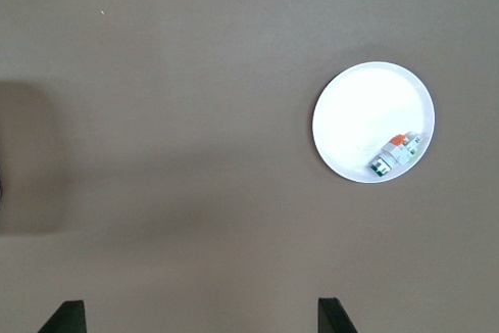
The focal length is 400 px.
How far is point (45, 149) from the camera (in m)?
0.641
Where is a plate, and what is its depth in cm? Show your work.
Location: (376, 102)
Opposite edges: (312, 122), (434, 122)
Apparent size = 434 - 312 = 122 px
Real size ≈ 18.6 cm
Depth = focal length × real size / apparent size = 400 × 18.6 / 122 = 61.0 cm
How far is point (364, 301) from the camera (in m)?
0.675
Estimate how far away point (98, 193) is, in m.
0.652
